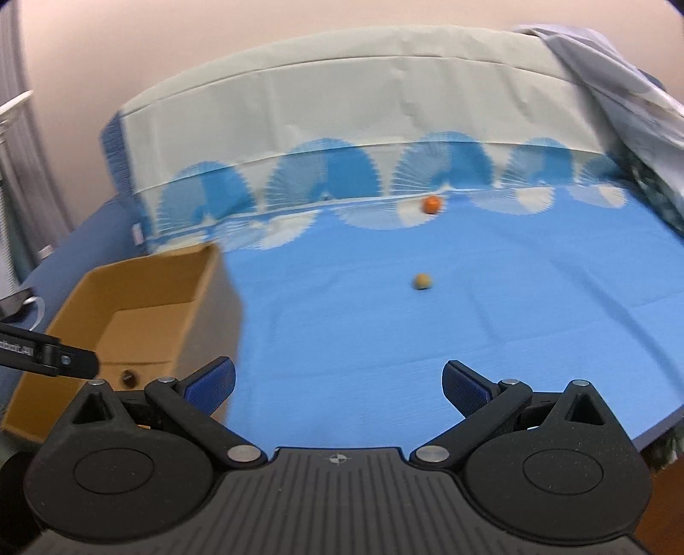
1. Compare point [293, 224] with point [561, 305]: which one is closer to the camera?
point [561, 305]
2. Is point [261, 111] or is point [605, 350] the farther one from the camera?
point [261, 111]
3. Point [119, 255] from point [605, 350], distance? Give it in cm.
approx. 92.6cm
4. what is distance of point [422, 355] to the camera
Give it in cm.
approx. 38.9cm
